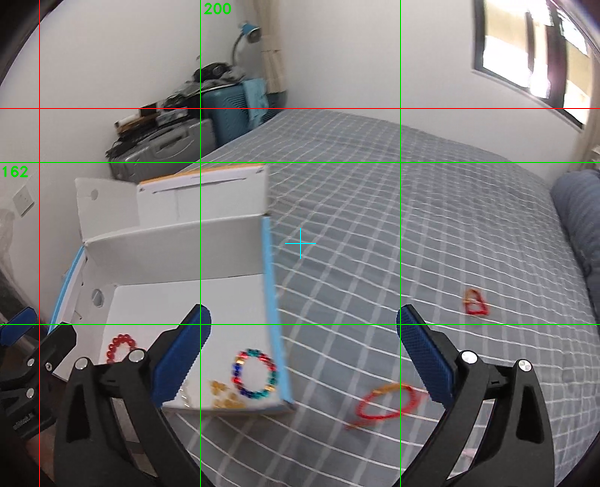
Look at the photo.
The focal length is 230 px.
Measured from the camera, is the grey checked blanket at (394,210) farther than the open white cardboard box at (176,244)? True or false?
true
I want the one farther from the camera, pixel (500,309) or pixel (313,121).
pixel (313,121)
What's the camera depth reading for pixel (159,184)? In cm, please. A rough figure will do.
48
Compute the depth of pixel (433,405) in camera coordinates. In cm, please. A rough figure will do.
21
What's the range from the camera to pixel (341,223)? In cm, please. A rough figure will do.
50
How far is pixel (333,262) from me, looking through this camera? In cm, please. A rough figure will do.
41
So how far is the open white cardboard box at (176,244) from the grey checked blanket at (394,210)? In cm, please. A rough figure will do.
48
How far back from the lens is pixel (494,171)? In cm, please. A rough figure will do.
70
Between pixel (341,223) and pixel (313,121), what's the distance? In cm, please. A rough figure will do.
75
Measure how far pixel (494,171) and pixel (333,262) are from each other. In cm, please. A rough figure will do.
87
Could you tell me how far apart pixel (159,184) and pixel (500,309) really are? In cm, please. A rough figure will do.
80
